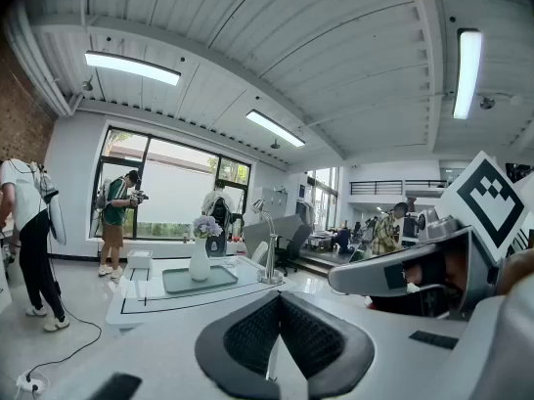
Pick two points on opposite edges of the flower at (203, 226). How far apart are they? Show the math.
Actual span ≈ 11.0 cm
Endpoints: (194, 228), (218, 224)
Span in the image = √((218 - 194)² + (228 - 224)²) = 24 px
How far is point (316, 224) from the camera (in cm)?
508.1
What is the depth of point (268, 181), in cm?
412.9
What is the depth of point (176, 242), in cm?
276.7
